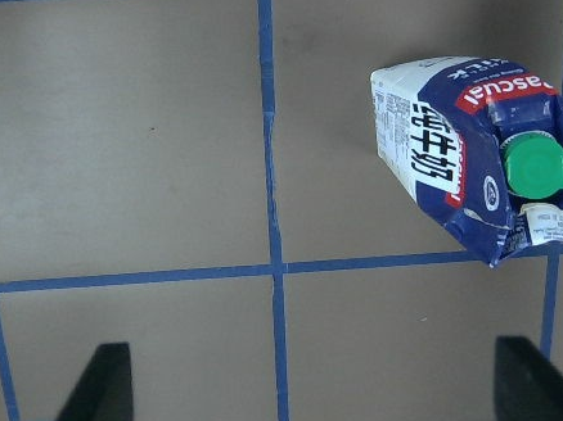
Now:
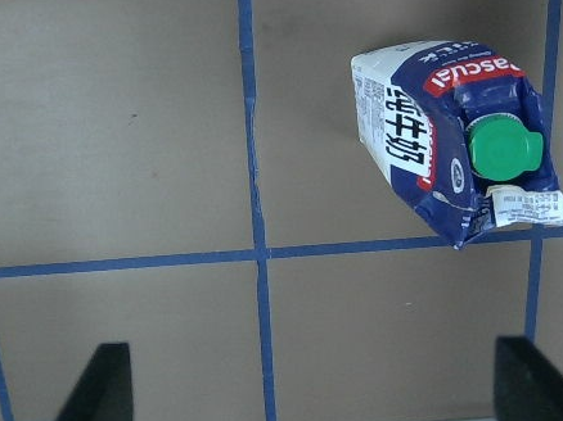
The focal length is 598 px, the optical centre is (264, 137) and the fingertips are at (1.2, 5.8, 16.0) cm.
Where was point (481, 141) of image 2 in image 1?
[517, 159]
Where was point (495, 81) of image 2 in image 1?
[529, 99]
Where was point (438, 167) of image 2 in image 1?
[469, 184]
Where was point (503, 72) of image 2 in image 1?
[536, 90]
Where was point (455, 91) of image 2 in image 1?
[489, 109]
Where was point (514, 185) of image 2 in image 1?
[549, 203]
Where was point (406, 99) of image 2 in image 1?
[434, 115]
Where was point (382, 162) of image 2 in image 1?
[406, 178]
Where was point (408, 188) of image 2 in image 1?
[435, 204]
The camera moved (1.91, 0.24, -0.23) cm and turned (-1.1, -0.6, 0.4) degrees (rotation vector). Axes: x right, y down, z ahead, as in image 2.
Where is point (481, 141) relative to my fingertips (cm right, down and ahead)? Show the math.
In image 1: (517, 159)
Lens distortion: small
With the camera's turn undone = (517, 159) rotated by (1.1, 0.6, -0.4) degrees = (524, 146)
Disparity in x = 524 - 481 = 43 px
Pixels from centre = 524 - 264 = 260 px
Depth = (focal length × move right - pixels from centre × move ahead) / disparity = (598 × 1.91 - 260 × (-0.23)) / 43 = (1142.18 - (-59.8)) / 43 = 1201.98 / 43 = 28.0 cm
Right of the camera = (x - centre x) × depth / focal length = (481 - 264) × 28.0 / 598 = 10.2 cm
Down from the camera = (y - centre y) × depth / focal length = (141 - 137) × 28.0 / 598 = 0.2 cm
From the fingertips = (right, down, depth) - fingertips = (10.2, 0.2, 28.0) - (1.2, 5.8, 16.0) = (9.0, -5.6, 12.0) cm
Is that point where the fingertips would close? no
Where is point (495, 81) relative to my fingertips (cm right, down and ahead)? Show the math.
In image 1: (529, 99)
Lens distortion: small
With the camera's turn undone = (529, 99) rotated by (1.1, 0.6, -0.4) degrees = (537, 85)
Disparity in x = 537 - 495 = 42 px
Pixels from centre = 537 - 264 = 273 px
Depth = (focal length × move right - pixels from centre × move ahead) / disparity = (598 × 1.91 - 273 × (-0.23)) / 42 = (1142.18 - (-62.79)) / 42 = 1204.97 / 42 = 28.7 cm
Right of the camera = (x - centre x) × depth / focal length = (495 - 264) × 28.7 / 598 = 11.1 cm
Down from the camera = (y - centre y) × depth / focal length = (81 - 137) × 28.7 / 598 = -2.7 cm
From the fingertips = (right, down, depth) - fingertips = (11.1, -2.7, 28.7) - (1.2, 5.8, 16.0) = (9.9, -8.5, 12.7) cm
Is that point where the fingertips would close? no
